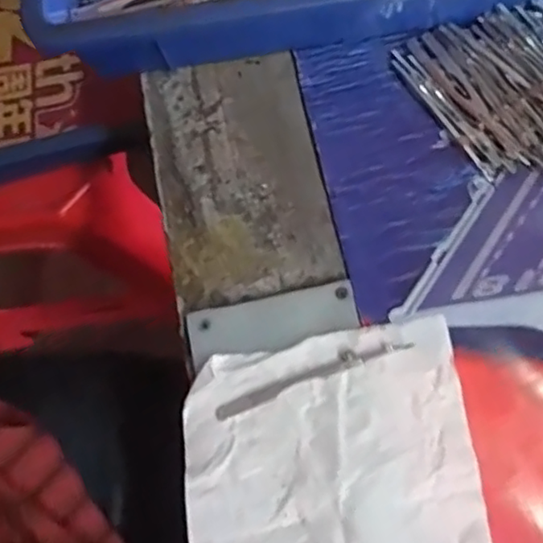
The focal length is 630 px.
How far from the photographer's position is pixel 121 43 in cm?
34.5

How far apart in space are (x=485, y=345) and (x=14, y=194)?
1.419ft

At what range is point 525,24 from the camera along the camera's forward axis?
0.372 metres

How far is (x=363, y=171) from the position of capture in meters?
0.390

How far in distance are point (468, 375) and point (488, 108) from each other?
0.163m

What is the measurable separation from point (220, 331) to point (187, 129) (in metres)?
0.131

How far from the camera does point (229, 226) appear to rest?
0.393m

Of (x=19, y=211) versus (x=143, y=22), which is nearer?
(x=143, y=22)

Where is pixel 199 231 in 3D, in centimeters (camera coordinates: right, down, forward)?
(-4.2, -2.8, 39.2)

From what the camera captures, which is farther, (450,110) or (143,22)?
(450,110)

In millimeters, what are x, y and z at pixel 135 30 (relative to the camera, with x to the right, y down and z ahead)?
(-76, -135, 338)

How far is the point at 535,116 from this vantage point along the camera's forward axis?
1.215ft

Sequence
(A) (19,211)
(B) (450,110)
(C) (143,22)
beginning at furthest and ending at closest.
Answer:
(A) (19,211), (B) (450,110), (C) (143,22)

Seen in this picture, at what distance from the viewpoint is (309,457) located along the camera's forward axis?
355 millimetres

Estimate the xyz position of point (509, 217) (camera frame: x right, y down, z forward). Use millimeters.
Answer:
(149, -34, 378)

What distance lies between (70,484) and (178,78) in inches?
10.16

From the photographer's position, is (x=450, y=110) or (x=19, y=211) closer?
(x=450, y=110)

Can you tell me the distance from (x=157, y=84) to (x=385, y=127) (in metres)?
0.156

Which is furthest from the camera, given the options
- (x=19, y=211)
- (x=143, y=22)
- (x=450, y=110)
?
(x=19, y=211)

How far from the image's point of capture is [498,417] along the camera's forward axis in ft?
1.175

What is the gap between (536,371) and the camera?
36.0cm

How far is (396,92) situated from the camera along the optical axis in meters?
0.398

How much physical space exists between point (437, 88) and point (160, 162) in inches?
7.32
